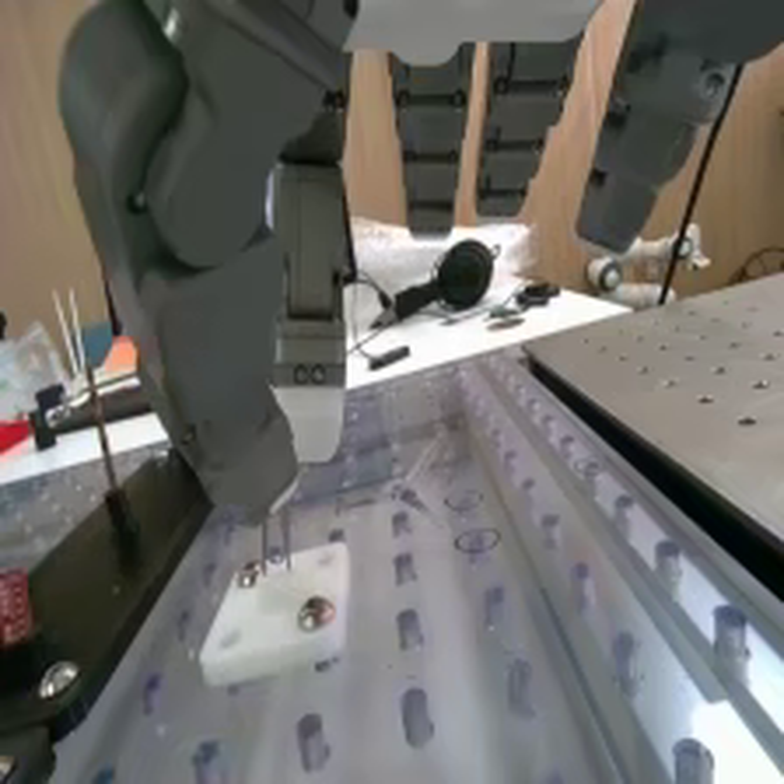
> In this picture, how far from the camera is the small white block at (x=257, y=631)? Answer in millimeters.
132
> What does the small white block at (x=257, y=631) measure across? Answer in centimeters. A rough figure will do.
3
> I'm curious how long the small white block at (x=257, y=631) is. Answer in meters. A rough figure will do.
0.04
